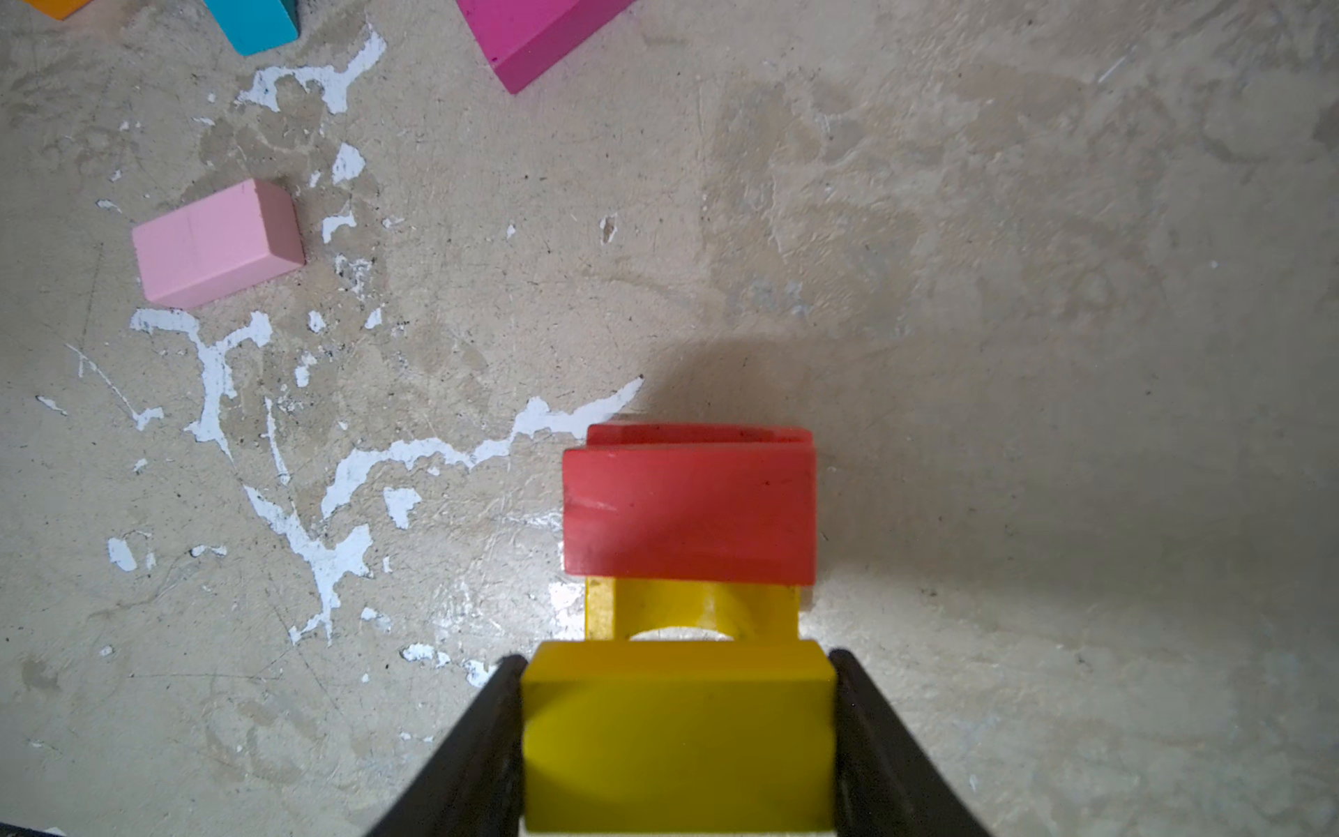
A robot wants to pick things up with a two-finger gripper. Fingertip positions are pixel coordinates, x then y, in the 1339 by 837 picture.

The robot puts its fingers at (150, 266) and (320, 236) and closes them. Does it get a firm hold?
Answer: Yes

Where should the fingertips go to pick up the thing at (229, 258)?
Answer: [[217, 187], [247, 316]]

